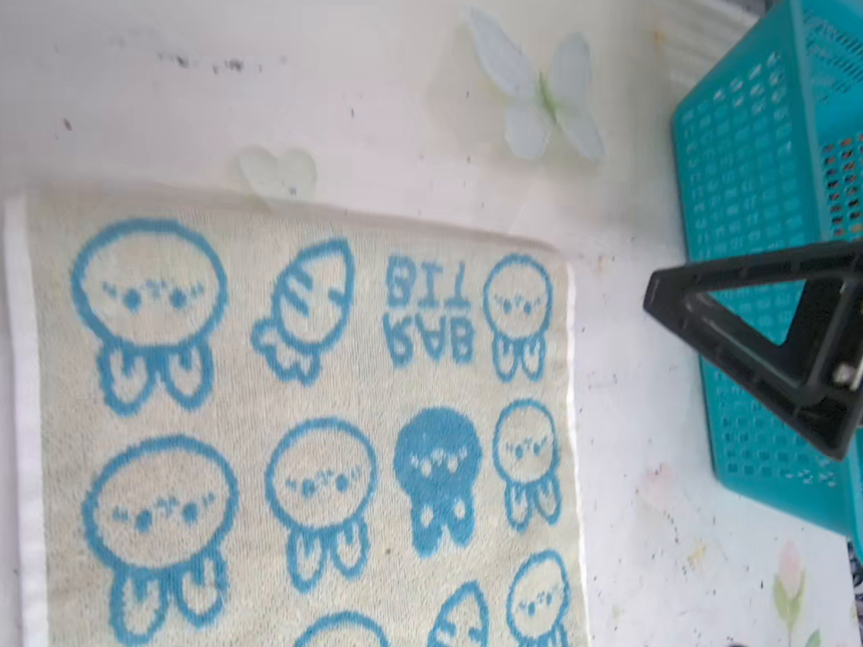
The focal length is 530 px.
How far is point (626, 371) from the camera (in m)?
0.357
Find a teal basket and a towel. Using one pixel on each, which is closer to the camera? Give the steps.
Teal basket: at (799, 170), depth ≈ 31.4 cm
Towel: at (293, 385), depth ≈ 23.0 cm
Compare the depths: 23.0 < 31.4
Closer to the camera: towel
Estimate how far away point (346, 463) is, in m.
0.241
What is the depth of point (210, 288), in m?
0.215
